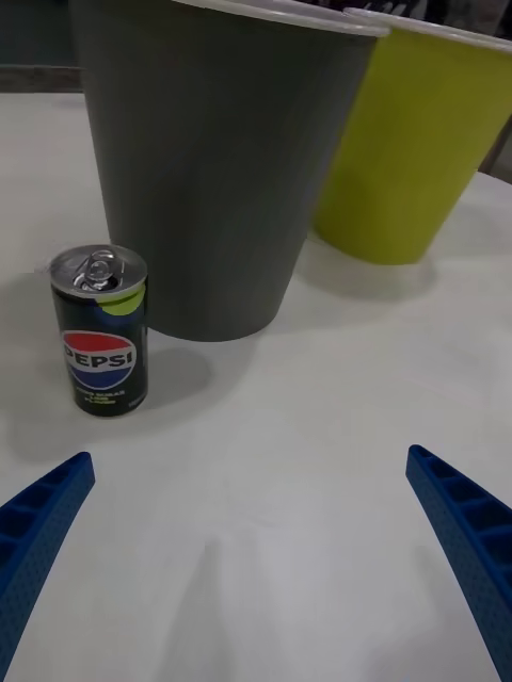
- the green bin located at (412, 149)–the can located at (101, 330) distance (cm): 35.0
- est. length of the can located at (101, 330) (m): 0.111
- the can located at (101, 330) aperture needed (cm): 4.9
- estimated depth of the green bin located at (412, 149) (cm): 40.8
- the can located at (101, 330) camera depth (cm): 23.0
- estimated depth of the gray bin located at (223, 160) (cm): 24.4
